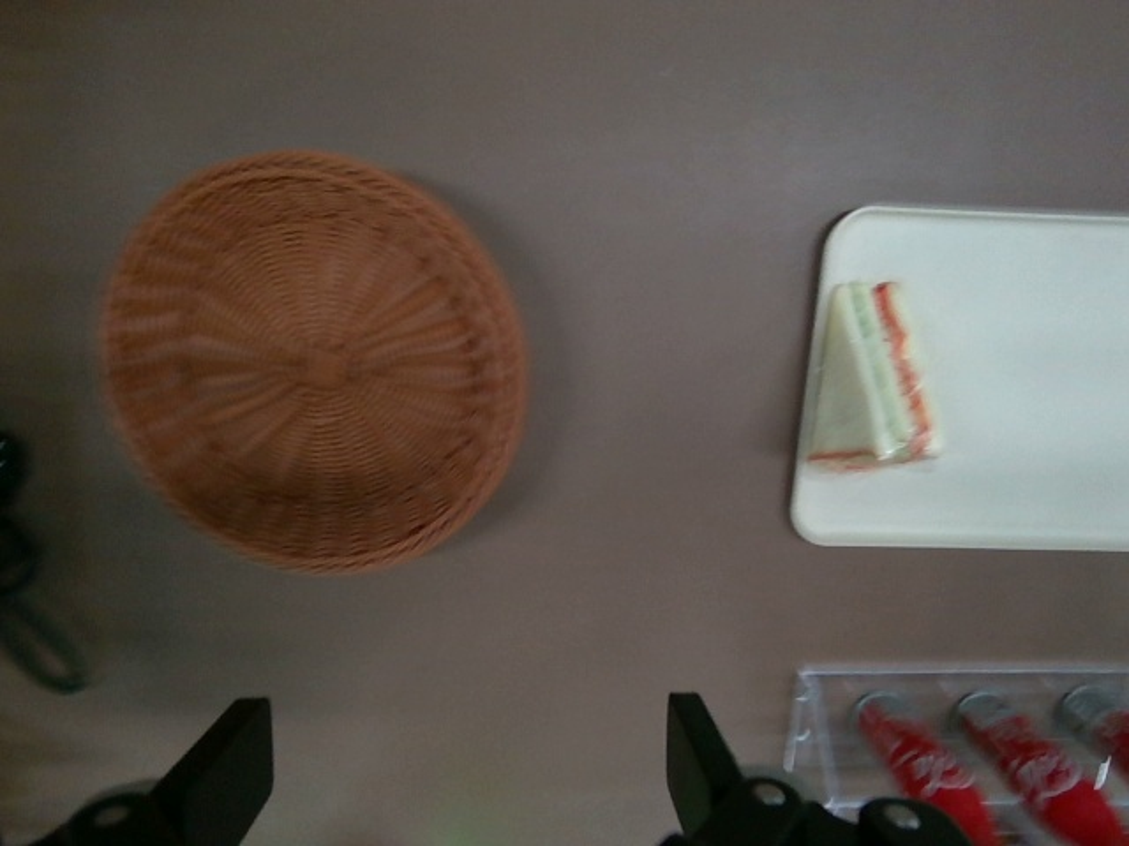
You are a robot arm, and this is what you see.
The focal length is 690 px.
To get to the tray at [1008, 474], must the basket at [313, 360] move right or left in the picture? Right.
Where is the sandwich at [870, 378] relative to the basket at [313, 360] in the image, left or right? Right.
Is the basket at [313, 360] over 66 centimeters wide? Reply YES or NO. NO.
